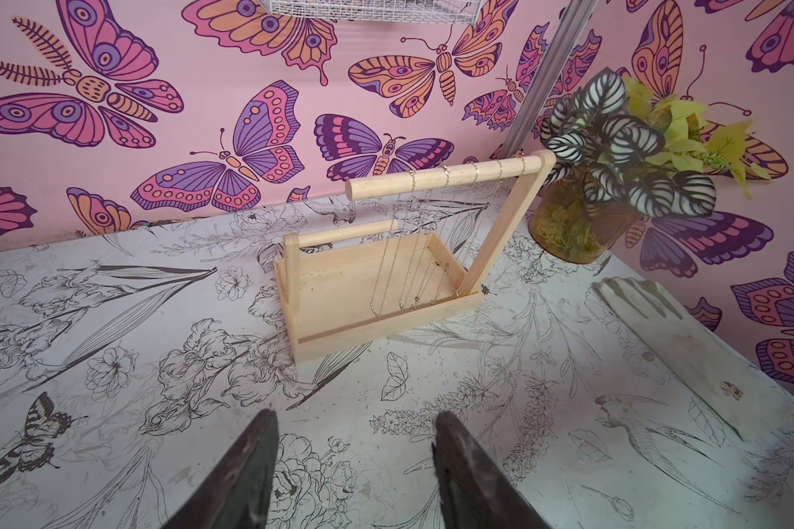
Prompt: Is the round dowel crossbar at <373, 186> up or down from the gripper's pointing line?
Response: In the gripper frame, pointing straight at the round dowel crossbar at <373, 186> requires the gripper to move up.

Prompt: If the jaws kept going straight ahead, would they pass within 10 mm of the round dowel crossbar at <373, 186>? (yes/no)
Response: no

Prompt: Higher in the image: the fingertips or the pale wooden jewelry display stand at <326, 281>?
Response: In the image, the pale wooden jewelry display stand at <326, 281> appears higher than the fingertips.

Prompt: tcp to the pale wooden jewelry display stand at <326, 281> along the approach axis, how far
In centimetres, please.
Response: Approx. 36.2 cm.

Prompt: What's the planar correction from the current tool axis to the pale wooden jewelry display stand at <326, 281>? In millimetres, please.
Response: It's 53 mm to the left and 167 mm down.

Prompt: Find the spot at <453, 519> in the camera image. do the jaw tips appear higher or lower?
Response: In the camera image, the jaw tips appear higher than the spot at <453, 519>.

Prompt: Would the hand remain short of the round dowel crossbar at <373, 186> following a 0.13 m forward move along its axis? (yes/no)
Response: yes

